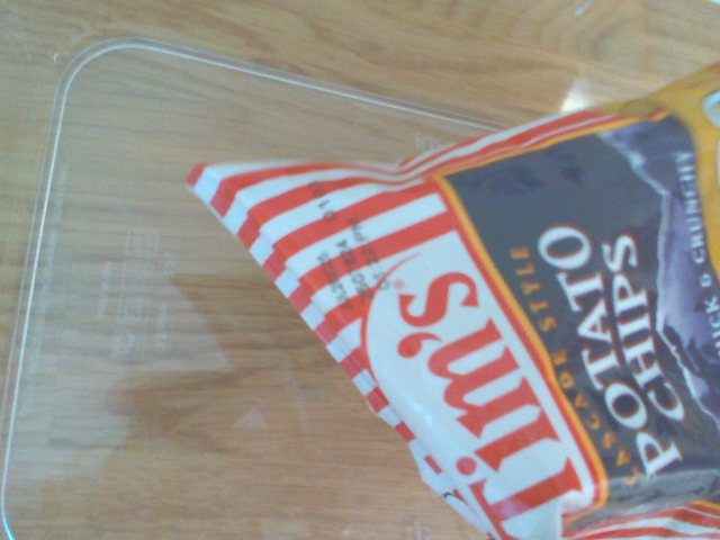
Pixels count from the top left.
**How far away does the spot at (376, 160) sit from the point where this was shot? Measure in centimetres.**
About 22.6 centimetres.

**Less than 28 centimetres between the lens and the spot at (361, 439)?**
Yes

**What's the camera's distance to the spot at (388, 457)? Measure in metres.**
0.210 metres, roughly.

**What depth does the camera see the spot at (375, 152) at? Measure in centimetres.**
I'd estimate 22.7 centimetres.

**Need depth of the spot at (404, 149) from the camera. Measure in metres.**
0.230 metres.

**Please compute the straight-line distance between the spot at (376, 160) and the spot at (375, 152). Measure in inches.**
~0.1 inches

